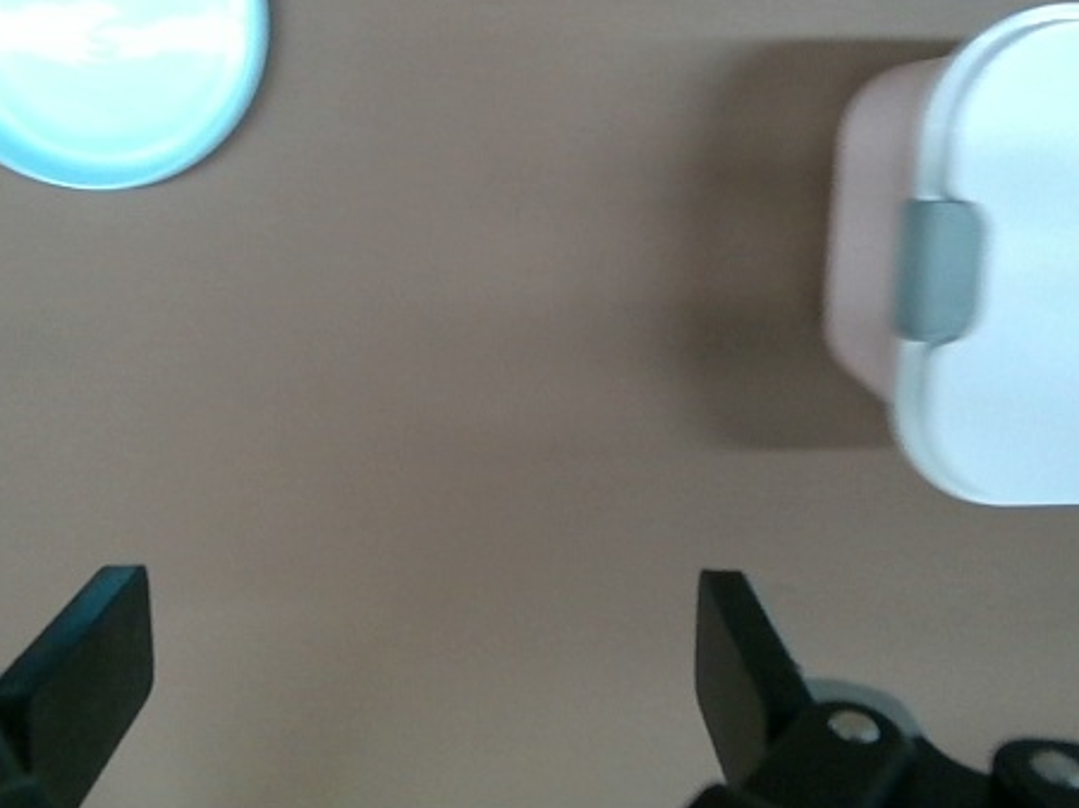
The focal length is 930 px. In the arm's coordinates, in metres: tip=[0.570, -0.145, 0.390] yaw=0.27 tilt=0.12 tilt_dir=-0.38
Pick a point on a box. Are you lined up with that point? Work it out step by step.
Box: pixel (1058, 249)
Spot straight below the gripper: (402, 272)
Gap right in the picture ≈ 0.297 m
Gap up in the picture ≈ 0.027 m
Picture right, in the arm's axes = (cos(yaw), sin(yaw)) = (cos(0.27), sin(0.27)) = (0.964, 0.267)
Picture up, in the arm's axes = (-sin(yaw), cos(yaw)) = (-0.267, 0.964)
Move = gap right · picture right + gap up · picture up = 0.297 · (0.964, 0.267) + 0.027 · (-0.267, 0.964) = (0.279, 0.105) m
Target = tip + move = (0.570, -0.145) + (0.279, 0.105) = (0.849, -0.040) m
Distance to move = √(0.279² + 0.105²) = 0.298 m
Lined up (within 0.02 m)? 0.298 ≥ 0.02, so no
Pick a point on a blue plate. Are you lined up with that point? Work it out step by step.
Blue plate: pixel (84, 10)
Spot straight below the gripper: (402, 272)
Gap right in the picture ≈ -0.169 m
Gap up in the picture ≈ 0.151 m
Picture right, in the arm's axes = (cos(yaw), sin(yaw)) = (cos(0.27), sin(0.27)) = (0.964, 0.267)
Picture up, in the arm's axes = (-sin(yaw), cos(yaw)) = (-0.267, 0.964)
Move = gap right · picture right + gap up · picture up = -0.169 · (0.964, 0.267) + 0.151 · (-0.267, 0.964) = (-0.203, 0.100) m
Target = tip + move = (0.570, -0.145) + (-0.203, 0.100) = (0.367, -0.045) m
Distance to move = √((-0.203)² + 0.100²) = 0.226 m
Lined up (within 0.02 m)? 0.226 ≥ 0.02, so no
